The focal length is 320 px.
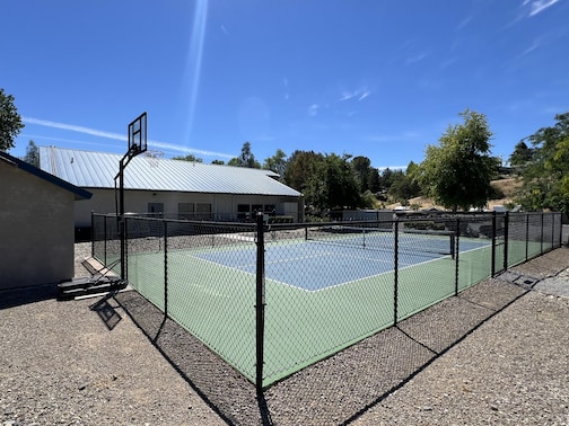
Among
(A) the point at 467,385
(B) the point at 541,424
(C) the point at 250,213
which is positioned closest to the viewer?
(B) the point at 541,424

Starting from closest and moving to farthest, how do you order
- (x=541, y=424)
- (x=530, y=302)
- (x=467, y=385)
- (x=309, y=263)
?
(x=541, y=424) < (x=467, y=385) < (x=530, y=302) < (x=309, y=263)

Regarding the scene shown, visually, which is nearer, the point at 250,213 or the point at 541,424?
the point at 541,424

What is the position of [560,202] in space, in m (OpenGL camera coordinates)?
(14.17, 0.55, -17.84)

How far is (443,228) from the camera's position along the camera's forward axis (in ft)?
69.4

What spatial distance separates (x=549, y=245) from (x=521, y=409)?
15657mm

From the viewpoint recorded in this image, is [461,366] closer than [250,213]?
Yes

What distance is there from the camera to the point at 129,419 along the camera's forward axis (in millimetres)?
3078

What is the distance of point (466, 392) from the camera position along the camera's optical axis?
3.82 m

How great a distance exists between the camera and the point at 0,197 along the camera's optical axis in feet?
24.9

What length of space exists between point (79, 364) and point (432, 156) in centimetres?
2644

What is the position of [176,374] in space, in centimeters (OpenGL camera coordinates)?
(-139, -206, -402)

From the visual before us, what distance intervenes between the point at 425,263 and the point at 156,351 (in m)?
10.1

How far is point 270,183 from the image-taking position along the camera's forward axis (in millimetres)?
33654

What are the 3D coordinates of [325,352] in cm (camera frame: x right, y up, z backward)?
(57, -200, -469)

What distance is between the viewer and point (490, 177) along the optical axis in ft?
78.6

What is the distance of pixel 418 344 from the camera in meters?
5.09

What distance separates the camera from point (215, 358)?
4.45 metres

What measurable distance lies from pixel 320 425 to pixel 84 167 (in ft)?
83.9

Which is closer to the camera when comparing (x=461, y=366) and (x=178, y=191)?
(x=461, y=366)

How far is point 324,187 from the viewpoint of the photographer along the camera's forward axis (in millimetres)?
31991

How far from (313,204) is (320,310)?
2722 cm

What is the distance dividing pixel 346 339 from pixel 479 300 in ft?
13.4
